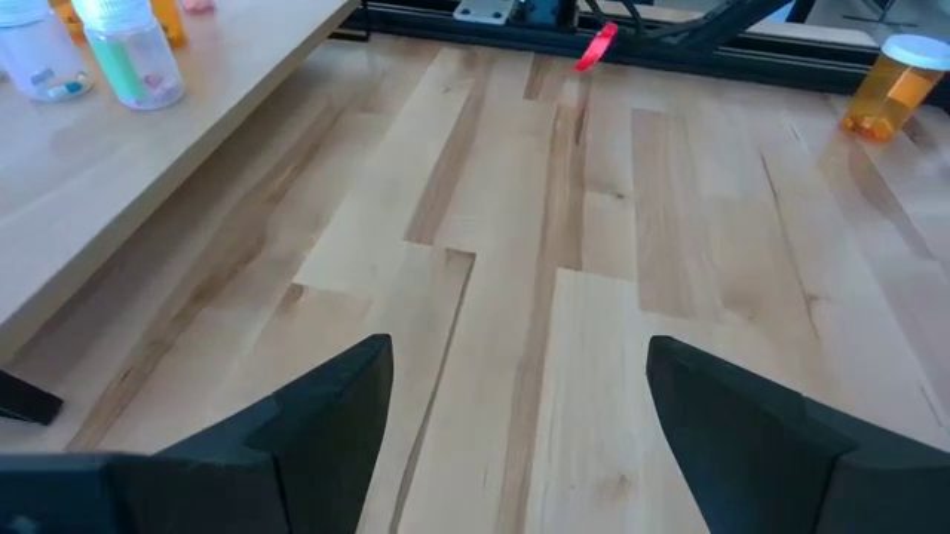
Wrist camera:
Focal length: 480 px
[request] Give me the side offset to the white cap seen at (918,51), measured from the fingertips. I need it in meters. Use a full sentence.
[reply] Compared with the fingertips, the white cap seen at (918,51) sits off to the side by 0.299 m right.
[request] Give the vertical distance between the gripper's pointing direction and the white cap seen at (918,51) in the hand-mounted camera view. I need it in meters. Use a full sentence.
[reply] To line the gripper up with the white cap seen at (918,51) in its own frame, it must move 0.087 m up.
[request] Camera-to-white cap seen at (918,51) range? I need it in meters. Use a full sentence.
[reply] The white cap seen at (918,51) is at a depth of 0.337 m.
